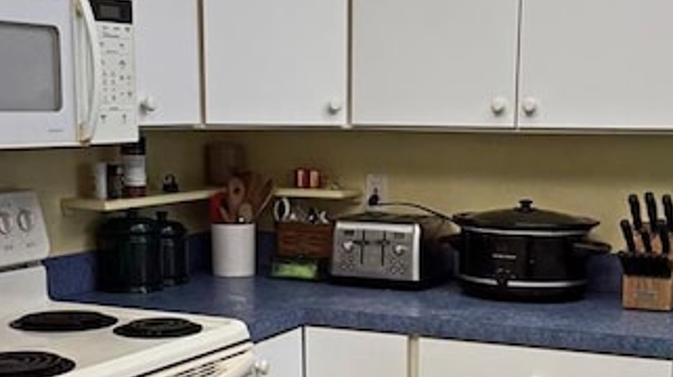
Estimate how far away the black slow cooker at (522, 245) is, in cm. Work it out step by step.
Endpoints: (454, 251), (610, 251)
Physical size ≈ 39.3 cm
Size in the image = 610 − 454 = 156 px
Focal length ≈ 1240 px
Depth = focal length × physical size / size in the image = 1240 × 39.3 / 156 = 312.4 cm
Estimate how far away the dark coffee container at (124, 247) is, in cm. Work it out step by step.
Endpoints: (128, 211), (127, 295)
Physical size ≈ 21.5 cm
Size in the image = √((128 − 127)² + (295 − 211)²) = 84 px
Depth = focal length × physical size / size in the image = 1240 × 21.5 / 84 = 317.4 cm
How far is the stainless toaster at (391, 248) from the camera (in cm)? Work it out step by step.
Endpoints: (331, 243), (453, 252)
Physical size ≈ 32.8 cm
Size in the image = √((453 − 331)² + (252 − 243)²) = 122 px
Depth = focal length × physical size / size in the image = 1240 × 32.8 / 122 = 333.4 cm
